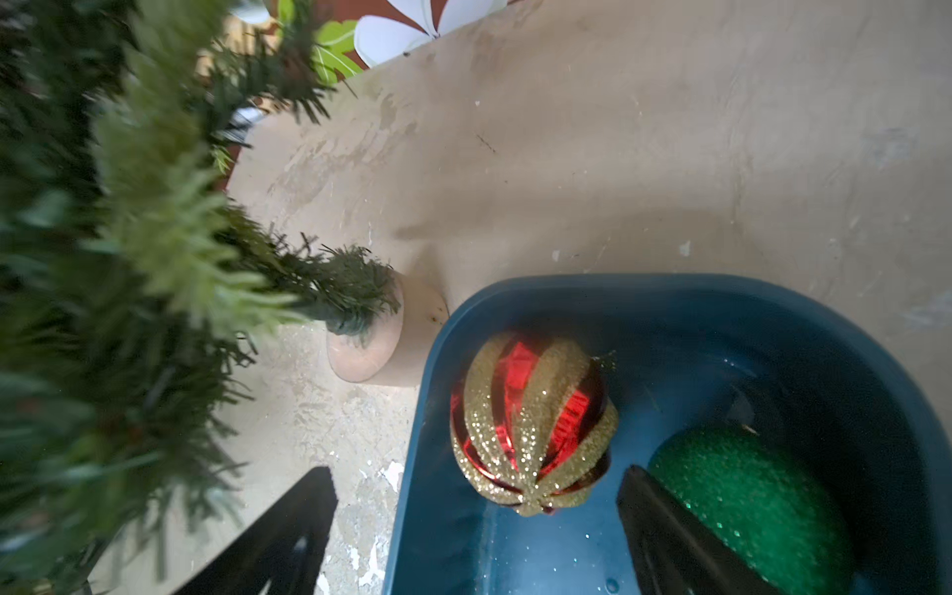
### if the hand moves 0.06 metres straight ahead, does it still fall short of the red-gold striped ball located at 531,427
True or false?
false

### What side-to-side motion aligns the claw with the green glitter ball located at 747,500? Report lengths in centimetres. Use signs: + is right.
8.5

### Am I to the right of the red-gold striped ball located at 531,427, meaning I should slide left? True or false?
false

